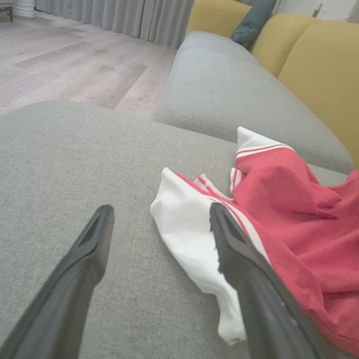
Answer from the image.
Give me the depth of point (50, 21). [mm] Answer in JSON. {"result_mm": 2894}
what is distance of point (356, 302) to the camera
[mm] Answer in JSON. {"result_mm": 197}
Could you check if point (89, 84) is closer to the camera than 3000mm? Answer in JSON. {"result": true}
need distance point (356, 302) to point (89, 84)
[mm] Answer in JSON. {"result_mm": 1669}
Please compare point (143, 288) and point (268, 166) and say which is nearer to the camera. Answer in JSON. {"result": "point (143, 288)"}
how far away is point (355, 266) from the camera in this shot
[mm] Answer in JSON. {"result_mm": 231}
